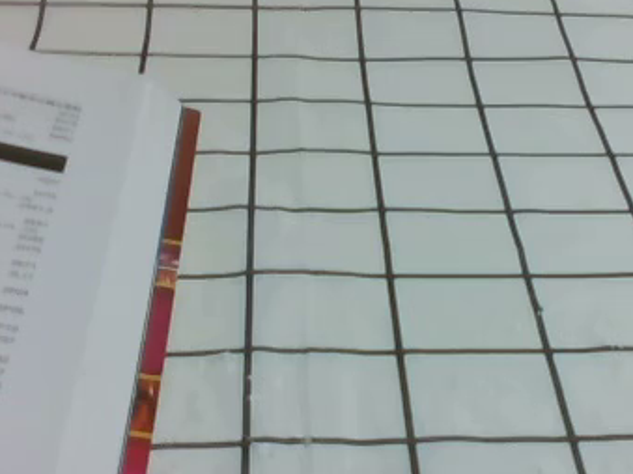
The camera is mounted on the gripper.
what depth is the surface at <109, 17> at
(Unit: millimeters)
541 mm
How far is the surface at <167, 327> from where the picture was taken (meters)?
0.366 m
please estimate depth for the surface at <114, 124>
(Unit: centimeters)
44.9 cm
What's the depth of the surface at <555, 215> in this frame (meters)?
0.427 m
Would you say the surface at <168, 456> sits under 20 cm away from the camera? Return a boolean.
false
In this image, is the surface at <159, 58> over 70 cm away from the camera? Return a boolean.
false
